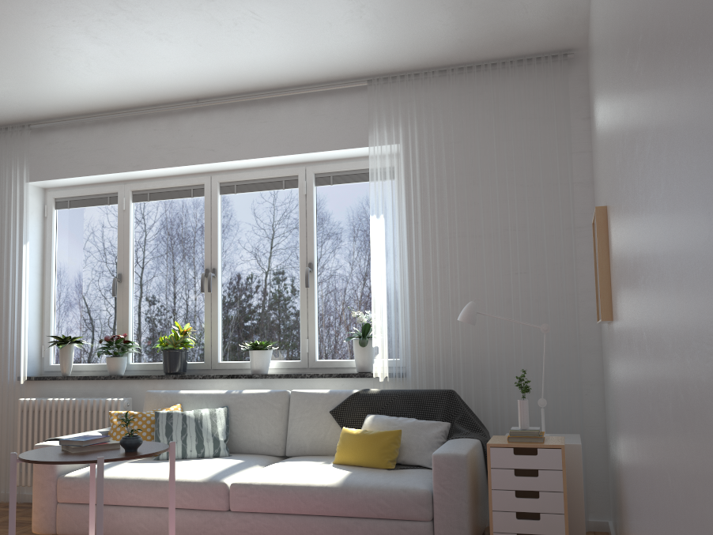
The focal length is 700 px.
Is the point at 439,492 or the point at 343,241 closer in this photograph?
the point at 439,492

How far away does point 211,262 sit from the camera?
5241 millimetres

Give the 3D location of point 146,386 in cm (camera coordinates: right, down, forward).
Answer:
(-151, 86, 504)

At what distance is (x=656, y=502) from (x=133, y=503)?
2811mm

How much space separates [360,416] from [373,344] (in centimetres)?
54

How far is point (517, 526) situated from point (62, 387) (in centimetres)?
360

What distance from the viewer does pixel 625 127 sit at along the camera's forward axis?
7.06 ft

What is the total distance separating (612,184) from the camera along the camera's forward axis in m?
2.81

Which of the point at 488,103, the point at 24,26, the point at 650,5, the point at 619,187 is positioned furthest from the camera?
the point at 488,103

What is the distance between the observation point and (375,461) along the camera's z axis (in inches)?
143

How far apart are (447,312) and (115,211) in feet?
9.31

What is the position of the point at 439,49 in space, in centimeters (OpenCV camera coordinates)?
(51, -133, 432)

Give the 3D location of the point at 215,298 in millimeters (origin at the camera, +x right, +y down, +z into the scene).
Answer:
(-1045, 229, 5192)

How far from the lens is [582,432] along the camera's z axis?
4.10 meters

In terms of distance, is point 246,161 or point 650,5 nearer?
point 650,5

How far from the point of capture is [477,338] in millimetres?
4312

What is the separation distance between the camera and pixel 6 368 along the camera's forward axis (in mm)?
5312

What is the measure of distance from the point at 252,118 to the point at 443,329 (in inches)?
80.0

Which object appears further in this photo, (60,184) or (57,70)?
(60,184)

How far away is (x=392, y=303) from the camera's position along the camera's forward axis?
14.8 feet

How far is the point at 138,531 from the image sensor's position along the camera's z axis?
3666 mm

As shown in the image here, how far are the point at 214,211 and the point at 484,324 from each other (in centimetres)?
222

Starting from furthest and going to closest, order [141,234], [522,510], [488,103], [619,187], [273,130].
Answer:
[141,234] → [273,130] → [488,103] → [522,510] → [619,187]
